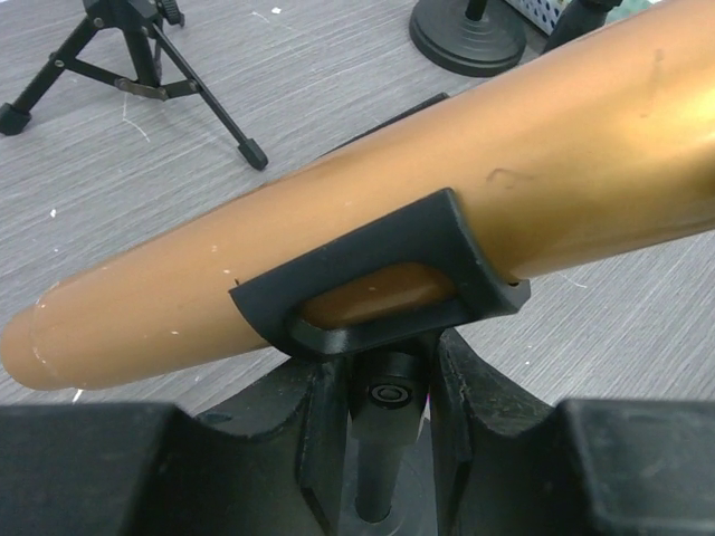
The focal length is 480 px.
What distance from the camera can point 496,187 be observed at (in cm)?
6.5

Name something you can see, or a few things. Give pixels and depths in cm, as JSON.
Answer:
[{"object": "metallic gold microphone", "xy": [547, 156], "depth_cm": 6.2}]

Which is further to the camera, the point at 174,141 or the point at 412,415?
the point at 174,141

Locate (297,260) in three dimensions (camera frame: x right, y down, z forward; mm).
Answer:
(-10, -1, 80)

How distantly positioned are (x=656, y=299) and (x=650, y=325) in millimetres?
24

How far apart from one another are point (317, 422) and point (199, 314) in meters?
0.03

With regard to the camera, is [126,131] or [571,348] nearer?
[571,348]

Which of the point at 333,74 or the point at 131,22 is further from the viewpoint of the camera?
the point at 333,74

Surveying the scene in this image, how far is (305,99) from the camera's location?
0.39 m

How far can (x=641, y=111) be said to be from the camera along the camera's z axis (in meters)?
0.06

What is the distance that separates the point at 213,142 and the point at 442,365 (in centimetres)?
30.8

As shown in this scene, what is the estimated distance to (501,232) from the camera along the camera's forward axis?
67mm

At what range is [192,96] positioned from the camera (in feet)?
1.25

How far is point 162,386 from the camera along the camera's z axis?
0.28 m

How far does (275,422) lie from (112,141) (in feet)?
1.12

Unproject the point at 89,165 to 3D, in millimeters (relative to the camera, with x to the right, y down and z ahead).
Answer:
(-180, -69, 340)

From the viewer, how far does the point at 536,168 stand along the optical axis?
0.206 feet

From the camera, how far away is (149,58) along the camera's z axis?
0.34 m
